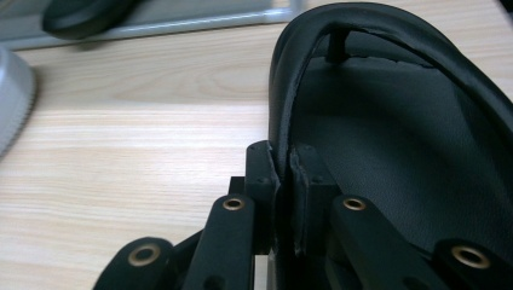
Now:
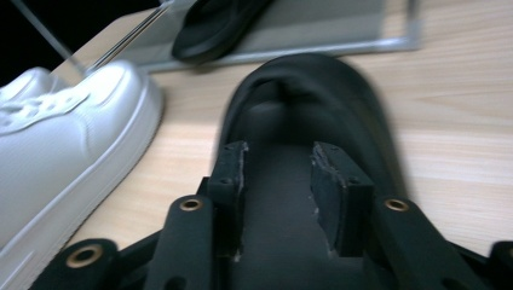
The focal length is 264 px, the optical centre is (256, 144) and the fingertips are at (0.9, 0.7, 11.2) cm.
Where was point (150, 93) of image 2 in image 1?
[12, 73]
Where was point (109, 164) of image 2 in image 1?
out of view
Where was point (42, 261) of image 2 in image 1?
out of view
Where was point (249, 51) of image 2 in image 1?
[140, 23]
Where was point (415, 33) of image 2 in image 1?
[300, 3]
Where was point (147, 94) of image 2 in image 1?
[6, 74]
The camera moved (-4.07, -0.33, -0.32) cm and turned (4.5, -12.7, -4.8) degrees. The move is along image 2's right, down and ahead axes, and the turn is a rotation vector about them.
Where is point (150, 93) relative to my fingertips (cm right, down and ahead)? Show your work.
Same point in image 1: (12, 73)
Lens distortion: small
Corrected for the turn = (12, 73) rotated by (-4.5, 12.7, 4.8) degrees = (111, 89)
Shift in x = 111 − 150 = -39 px
Pixels from centre = 111 − 256 = -145 px
Depth = (focal length × move right − pixels from centre × move ahead) ÷ shift = (264 × (-4.07) − (-145) × (-0.32)) ÷ (-39) = (-1074.48 − 46.4) ÷ (-39) = -1120.88 ÷ (-39) = 28.7 cm
Right of the camera = (x − centre x) × depth ÷ focal length = (150 − 256) × 28.7 ÷ 264 = -11.5 cm
Down from the camera = (y − centre y) × depth ÷ focal length = (93 − 144) × 28.7 ÷ 264 = -5.5 cm
From the fingertips = (right, down, depth) − fingertips = (-11.5, -5.5, 28.7) − (0.9, 0.7, 11.2) = (-12.4, -6.2, 17.5) cm
Would closing now pinch that exact spot? no
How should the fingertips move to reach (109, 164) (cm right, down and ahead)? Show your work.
Same point in image 1: out of view, so can't triangulate
Estimated depth ≈ 23.1 cm
Right of the camera = (x − centre x) × depth ÷ focal length = (109 − 256) × 23.1 ÷ 264 = -12.9 cm
Down from the camera = (y − centre y) × depth ÷ focal length = (164 − 144) × 23.1 ÷ 264 = 1.8 cm
From the fingertips = (right, down, depth) − fingertips = (-12.9, 1.8, 23.1) − (0.9, 0.7, 11.2) = (-13.8, 1.1, 11.9) cm
Would closing now pinch that exact spot? no
